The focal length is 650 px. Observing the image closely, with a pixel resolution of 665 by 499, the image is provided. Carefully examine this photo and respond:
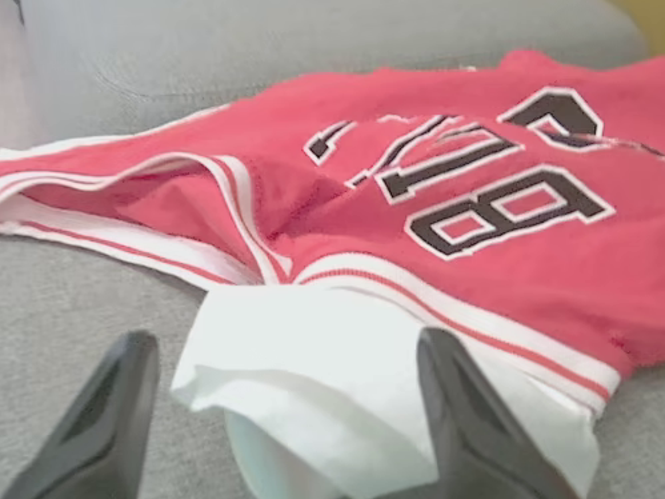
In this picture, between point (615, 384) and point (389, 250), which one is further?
point (389, 250)

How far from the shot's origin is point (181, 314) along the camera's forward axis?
219 mm

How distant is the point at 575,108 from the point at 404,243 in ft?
0.50

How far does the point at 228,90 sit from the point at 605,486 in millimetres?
415

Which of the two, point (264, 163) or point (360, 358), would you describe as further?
point (264, 163)

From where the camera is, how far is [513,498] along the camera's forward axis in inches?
2.92

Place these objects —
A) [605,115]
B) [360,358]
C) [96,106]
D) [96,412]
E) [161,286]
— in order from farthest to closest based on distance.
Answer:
[96,106]
[605,115]
[161,286]
[360,358]
[96,412]

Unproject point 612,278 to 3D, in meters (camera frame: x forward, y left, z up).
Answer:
(0.229, -0.096, -0.010)

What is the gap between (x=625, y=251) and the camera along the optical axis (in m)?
0.24

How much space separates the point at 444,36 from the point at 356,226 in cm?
38.7

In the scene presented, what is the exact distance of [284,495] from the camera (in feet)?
0.46

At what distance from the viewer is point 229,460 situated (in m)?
0.17

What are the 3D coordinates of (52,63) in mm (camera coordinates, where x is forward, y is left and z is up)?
(626, 269, 179)

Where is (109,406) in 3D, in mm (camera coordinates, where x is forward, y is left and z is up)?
(84, 30, -21)

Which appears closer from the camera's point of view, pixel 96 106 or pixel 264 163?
pixel 264 163

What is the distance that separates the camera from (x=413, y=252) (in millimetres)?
244

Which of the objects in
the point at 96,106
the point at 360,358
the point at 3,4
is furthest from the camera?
the point at 3,4

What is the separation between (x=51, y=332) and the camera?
0.688 ft

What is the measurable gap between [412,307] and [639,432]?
0.08 m

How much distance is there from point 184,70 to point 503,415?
1.561 feet

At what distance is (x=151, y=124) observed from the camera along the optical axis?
1.620 feet

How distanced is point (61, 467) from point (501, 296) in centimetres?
15.0

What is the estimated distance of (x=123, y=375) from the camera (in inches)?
3.58
